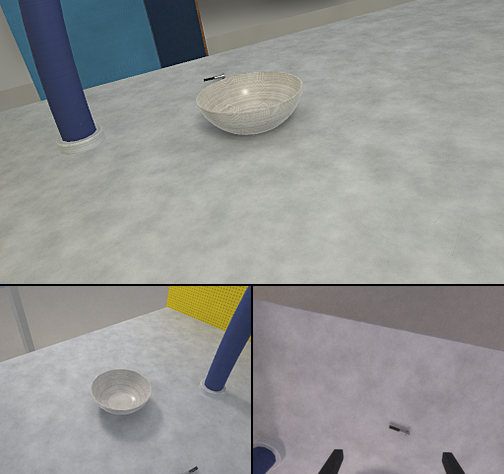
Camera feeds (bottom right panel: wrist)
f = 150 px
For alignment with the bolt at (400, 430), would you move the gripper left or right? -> right
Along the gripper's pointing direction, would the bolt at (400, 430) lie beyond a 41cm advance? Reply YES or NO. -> NO
